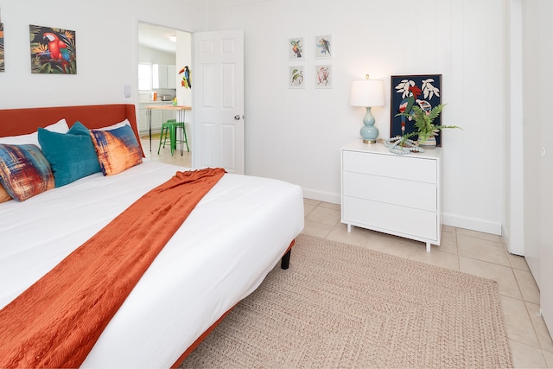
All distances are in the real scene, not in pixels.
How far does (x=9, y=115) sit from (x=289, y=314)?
2.48 m

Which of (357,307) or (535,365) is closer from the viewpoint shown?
(535,365)

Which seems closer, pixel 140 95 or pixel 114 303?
pixel 114 303

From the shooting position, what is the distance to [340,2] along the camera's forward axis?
11.6 feet

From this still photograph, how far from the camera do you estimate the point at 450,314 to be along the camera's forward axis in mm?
1899

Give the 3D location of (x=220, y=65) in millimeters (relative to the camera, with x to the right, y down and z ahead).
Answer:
(-715, -1531, 4250)

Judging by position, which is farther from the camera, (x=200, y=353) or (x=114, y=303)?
(x=200, y=353)

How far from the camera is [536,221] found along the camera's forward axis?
217 cm

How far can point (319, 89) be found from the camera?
3814mm

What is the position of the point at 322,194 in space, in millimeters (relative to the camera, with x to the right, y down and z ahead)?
(560, 115, 4012)

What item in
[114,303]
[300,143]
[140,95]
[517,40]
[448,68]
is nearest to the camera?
[114,303]

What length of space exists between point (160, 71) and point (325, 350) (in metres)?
10.1

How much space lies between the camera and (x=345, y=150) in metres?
3.02

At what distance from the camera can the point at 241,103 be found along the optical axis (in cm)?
419

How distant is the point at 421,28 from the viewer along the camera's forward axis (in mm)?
3105

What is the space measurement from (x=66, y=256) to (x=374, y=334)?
4.90ft

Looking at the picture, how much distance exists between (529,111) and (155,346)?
264cm

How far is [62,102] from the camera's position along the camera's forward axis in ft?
9.73

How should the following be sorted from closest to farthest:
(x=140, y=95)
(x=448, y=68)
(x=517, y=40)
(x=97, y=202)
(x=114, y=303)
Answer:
(x=114, y=303) → (x=97, y=202) → (x=517, y=40) → (x=448, y=68) → (x=140, y=95)

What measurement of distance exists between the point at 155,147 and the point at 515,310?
7.18 meters

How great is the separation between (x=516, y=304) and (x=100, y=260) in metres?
2.28

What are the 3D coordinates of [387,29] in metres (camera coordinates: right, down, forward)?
(1.10, -1.53, 3.29)

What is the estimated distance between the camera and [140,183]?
2.34m
